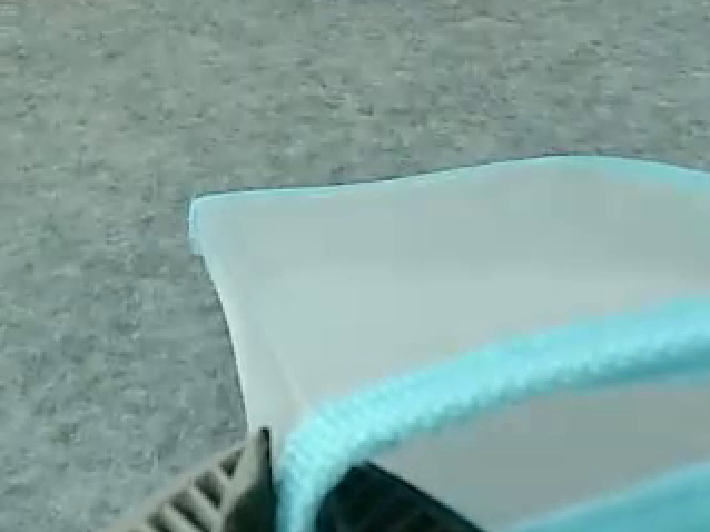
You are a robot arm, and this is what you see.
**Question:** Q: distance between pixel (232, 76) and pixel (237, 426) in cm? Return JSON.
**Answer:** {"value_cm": 16.6}

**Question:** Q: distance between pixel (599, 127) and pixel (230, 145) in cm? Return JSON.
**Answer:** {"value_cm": 13.1}

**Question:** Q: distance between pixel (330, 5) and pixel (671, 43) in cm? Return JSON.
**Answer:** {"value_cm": 13.8}

